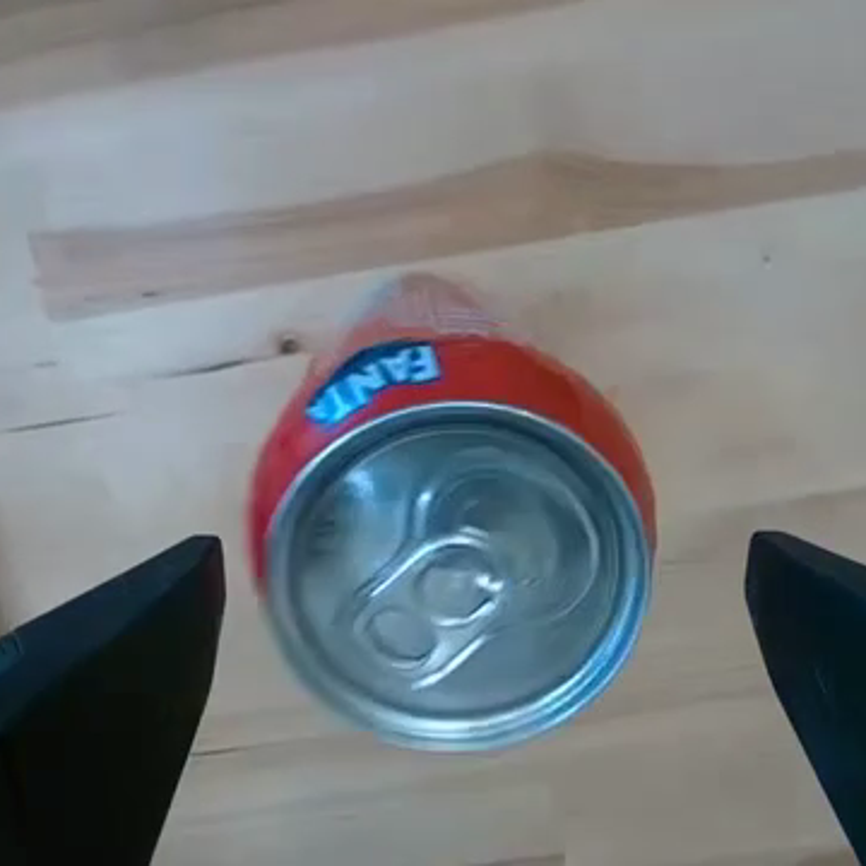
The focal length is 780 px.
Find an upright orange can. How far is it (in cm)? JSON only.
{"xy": [453, 554], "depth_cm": 10.9}
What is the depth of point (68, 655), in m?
0.071
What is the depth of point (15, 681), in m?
0.066
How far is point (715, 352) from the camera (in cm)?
22.3
